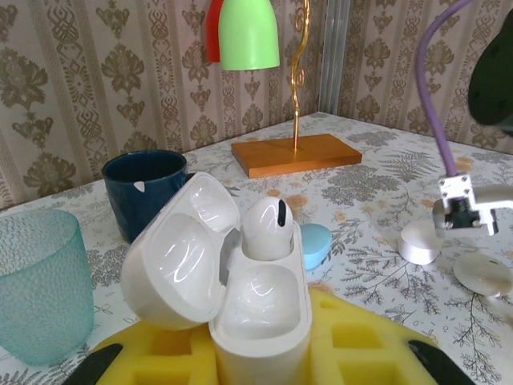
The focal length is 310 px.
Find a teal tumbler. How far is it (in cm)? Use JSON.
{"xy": [46, 308], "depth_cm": 20.2}
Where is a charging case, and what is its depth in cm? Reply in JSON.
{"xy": [189, 276], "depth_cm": 6.2}
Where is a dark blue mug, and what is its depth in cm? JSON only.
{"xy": [150, 188], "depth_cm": 31.1}
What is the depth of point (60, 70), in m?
0.428
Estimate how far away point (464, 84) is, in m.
0.667
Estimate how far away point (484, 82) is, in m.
0.194
